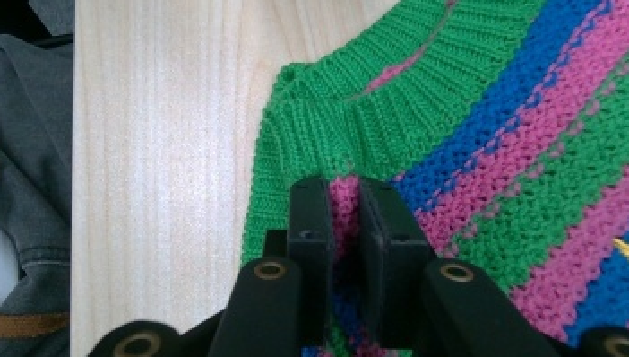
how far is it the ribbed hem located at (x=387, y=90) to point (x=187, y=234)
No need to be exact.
I get 8 cm.
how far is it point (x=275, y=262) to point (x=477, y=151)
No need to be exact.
I get 5 cm.
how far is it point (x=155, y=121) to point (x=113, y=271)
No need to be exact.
I get 5 cm.
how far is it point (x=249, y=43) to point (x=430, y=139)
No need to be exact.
I get 8 cm.
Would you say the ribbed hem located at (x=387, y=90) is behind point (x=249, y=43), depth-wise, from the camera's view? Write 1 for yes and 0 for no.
0
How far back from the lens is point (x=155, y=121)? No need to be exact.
That's 13 cm.
